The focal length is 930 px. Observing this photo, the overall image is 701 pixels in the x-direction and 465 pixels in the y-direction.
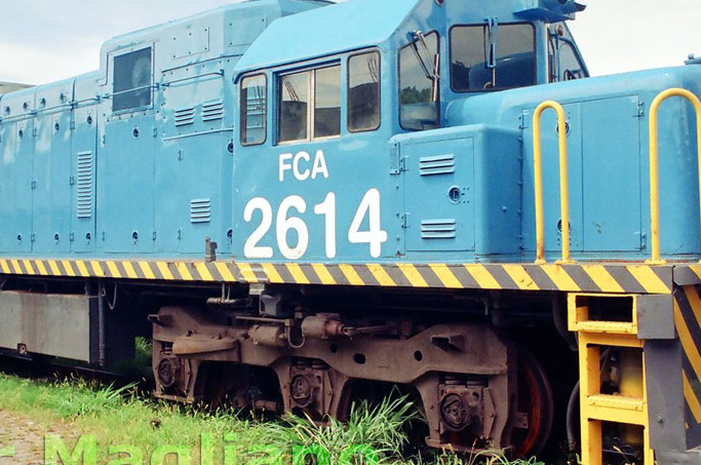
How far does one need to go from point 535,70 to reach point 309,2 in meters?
2.61

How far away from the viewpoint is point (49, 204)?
36.8 feet

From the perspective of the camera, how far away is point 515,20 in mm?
7384

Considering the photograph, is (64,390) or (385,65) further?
(64,390)

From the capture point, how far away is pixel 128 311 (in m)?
10.4

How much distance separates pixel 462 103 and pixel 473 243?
127cm

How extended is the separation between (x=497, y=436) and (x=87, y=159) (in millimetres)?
6069

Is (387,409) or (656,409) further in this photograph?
(387,409)

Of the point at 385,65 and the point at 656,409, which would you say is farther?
the point at 385,65

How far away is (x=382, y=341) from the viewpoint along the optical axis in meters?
7.43

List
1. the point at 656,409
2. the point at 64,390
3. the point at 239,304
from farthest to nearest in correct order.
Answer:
the point at 64,390 > the point at 239,304 > the point at 656,409

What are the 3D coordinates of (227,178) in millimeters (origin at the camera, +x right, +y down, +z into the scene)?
(-1140, -505, 8593)

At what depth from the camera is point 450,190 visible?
649 cm

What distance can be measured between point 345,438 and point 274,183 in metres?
2.13

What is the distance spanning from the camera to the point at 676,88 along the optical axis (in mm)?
5609

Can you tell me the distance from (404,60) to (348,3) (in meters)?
1.06

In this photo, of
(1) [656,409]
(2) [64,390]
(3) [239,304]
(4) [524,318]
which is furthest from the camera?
(2) [64,390]

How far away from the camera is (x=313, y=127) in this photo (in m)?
7.38

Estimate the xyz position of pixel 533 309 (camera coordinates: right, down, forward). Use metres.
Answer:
(1.32, 0.56, 6.76)

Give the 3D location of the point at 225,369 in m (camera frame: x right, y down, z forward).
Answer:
(-1.24, 1.35, 9.24)

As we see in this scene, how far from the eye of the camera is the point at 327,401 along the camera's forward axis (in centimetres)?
793

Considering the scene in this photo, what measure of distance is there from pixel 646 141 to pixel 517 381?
1.97 m

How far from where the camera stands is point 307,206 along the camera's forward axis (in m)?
7.43
